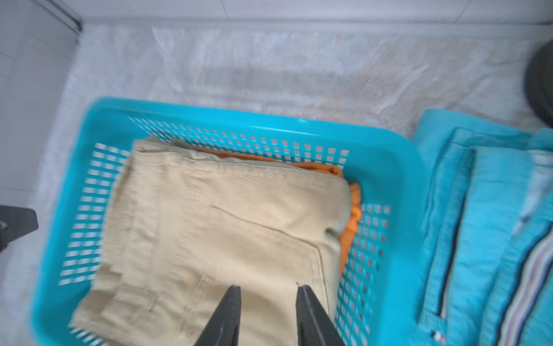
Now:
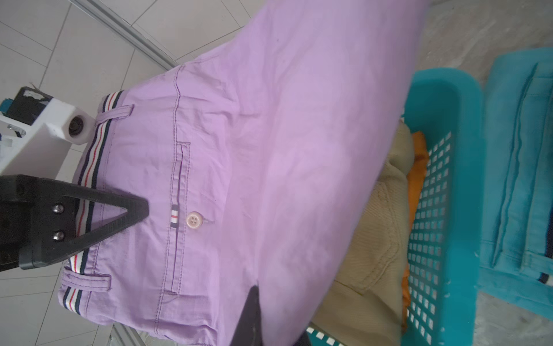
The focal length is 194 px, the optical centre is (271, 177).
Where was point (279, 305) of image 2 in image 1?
moved
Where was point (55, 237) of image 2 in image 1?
out of view
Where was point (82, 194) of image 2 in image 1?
moved
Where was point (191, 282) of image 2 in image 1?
out of view
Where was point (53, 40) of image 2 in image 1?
out of view
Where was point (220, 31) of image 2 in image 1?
out of view
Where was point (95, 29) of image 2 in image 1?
out of view
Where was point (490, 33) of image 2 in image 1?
[422, 77]
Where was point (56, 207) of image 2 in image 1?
out of view
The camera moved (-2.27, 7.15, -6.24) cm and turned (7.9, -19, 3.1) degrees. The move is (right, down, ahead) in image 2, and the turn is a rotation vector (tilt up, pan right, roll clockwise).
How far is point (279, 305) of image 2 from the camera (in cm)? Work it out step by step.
In image 1: it moved, so can't triangulate
Depth by eye ≈ 7.3 cm
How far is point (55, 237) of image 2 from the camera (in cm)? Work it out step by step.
In image 1: out of view, so can't triangulate
Depth by eye ≈ 17.9 cm
